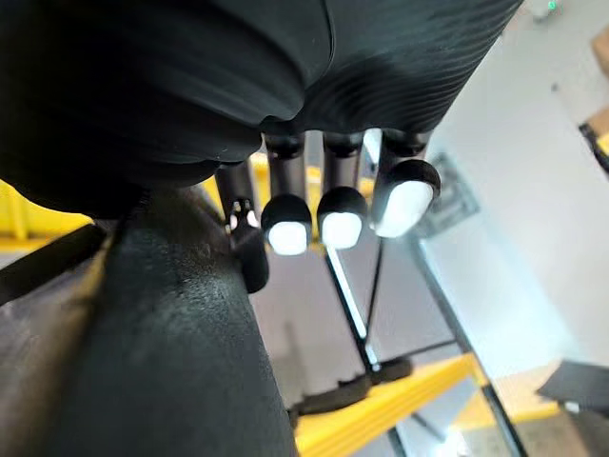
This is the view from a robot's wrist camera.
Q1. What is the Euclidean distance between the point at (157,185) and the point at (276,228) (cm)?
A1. 5.1

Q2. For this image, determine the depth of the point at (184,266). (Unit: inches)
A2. 2.7

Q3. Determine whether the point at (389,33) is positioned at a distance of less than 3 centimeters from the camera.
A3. no

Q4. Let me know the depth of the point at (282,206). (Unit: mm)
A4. 115

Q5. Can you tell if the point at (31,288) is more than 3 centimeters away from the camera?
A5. yes

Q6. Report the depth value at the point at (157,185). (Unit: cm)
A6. 7.1

